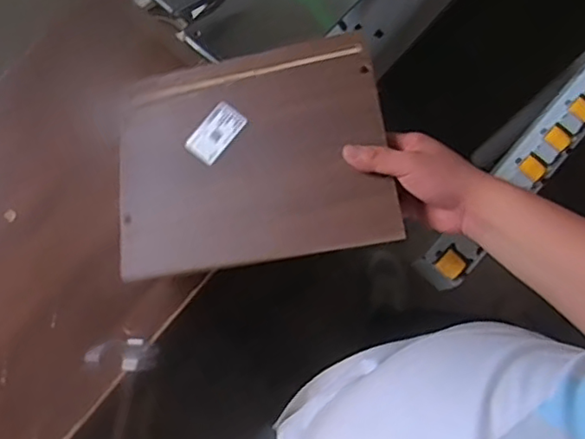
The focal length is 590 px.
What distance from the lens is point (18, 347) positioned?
630 millimetres

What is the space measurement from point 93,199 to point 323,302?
28.91 inches

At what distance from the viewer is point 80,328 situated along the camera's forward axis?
2.087ft

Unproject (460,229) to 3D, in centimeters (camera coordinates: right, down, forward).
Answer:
(15.5, 0.7, 56.0)

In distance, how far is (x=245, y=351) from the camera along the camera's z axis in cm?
134.2

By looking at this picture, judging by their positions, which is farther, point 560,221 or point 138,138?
point 138,138

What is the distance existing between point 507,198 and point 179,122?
33.1cm

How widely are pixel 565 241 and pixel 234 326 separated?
939 mm

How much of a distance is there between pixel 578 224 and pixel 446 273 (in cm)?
18.7

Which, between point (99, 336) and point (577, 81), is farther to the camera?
point (577, 81)

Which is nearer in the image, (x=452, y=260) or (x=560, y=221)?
(x=560, y=221)

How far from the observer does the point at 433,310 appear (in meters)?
1.282

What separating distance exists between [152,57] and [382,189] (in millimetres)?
317

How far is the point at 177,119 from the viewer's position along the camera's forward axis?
61.4 centimetres

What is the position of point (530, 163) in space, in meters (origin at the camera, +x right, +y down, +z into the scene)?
(0.272, -0.067, 0.689)

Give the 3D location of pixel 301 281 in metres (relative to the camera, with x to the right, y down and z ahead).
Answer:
(0.017, 0.135, 1.338)

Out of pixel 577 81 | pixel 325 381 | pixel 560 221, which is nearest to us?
pixel 560 221

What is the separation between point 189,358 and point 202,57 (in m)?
0.804

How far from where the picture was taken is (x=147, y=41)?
671 millimetres

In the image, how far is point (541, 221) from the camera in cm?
51.3

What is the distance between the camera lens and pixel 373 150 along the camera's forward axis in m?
0.550

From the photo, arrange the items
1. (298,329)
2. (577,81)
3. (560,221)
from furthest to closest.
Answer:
1. (298,329)
2. (577,81)
3. (560,221)

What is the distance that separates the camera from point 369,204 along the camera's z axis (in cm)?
57.9
